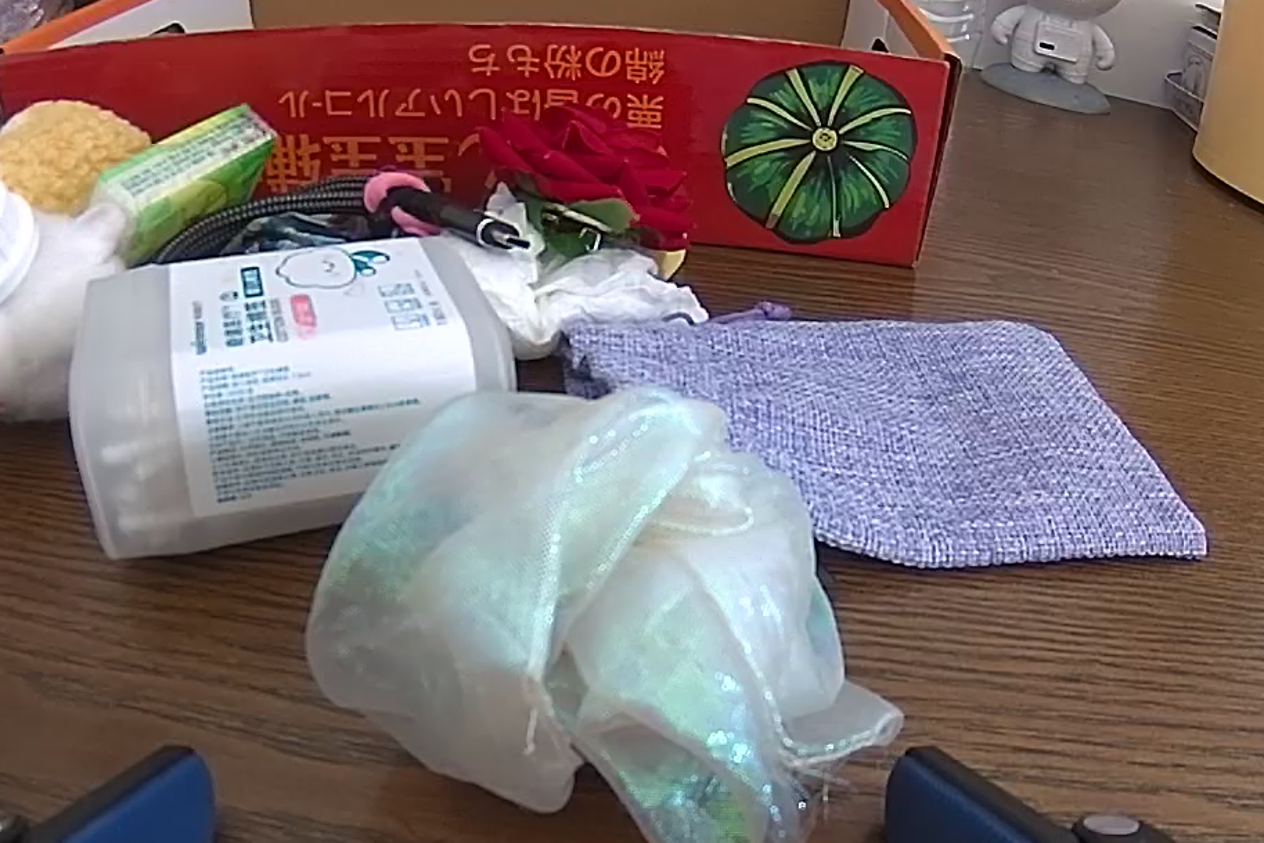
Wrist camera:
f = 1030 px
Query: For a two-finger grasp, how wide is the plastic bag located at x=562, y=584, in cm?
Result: 6.3 centimetres
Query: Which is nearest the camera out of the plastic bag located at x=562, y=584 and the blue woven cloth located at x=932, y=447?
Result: the plastic bag
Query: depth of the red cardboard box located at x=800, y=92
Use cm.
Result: 27.6 centimetres
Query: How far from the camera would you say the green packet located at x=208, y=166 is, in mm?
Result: 269 millimetres
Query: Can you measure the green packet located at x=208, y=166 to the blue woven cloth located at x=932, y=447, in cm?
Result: 20.7 centimetres
